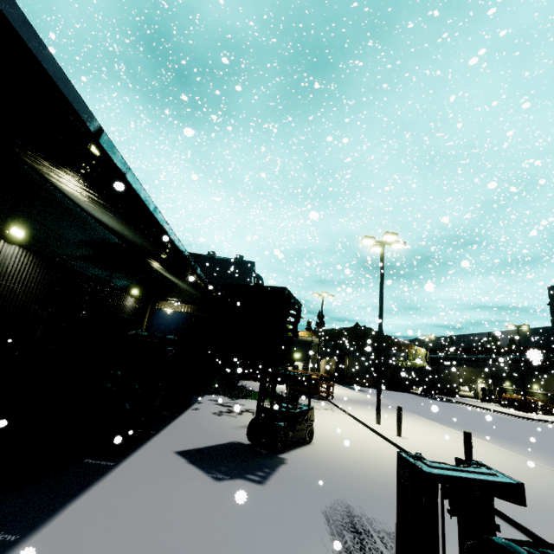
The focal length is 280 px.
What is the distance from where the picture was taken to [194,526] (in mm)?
4340

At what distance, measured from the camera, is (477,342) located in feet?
160

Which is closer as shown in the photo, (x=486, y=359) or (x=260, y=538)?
(x=260, y=538)

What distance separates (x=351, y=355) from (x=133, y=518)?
33888 mm

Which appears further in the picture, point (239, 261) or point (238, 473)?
point (239, 261)

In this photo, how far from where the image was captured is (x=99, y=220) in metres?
12.0

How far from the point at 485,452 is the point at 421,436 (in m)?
2.24

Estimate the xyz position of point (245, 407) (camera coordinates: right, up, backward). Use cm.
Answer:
(-163, -672, -1430)

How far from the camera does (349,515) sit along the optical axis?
5.28 meters

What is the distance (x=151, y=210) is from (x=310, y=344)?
1041 inches

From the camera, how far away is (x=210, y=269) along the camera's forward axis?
23.4m

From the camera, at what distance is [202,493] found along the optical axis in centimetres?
534

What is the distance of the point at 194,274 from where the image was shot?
11148mm

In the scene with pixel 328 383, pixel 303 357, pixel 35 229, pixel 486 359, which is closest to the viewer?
pixel 35 229

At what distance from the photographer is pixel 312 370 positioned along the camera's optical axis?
96.1ft

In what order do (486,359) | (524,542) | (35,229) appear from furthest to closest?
(486,359) > (35,229) > (524,542)

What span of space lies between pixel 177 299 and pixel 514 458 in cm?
2163

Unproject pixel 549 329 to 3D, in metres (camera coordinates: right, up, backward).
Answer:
(35.96, -6.92, -36.59)

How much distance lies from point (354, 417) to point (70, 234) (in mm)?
16556

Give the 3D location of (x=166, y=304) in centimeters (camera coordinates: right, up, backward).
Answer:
(-892, -220, -2239)

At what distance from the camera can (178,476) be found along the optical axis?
5918mm

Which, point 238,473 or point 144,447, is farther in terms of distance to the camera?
point 144,447

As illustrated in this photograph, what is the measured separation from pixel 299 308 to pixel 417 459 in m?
6.69
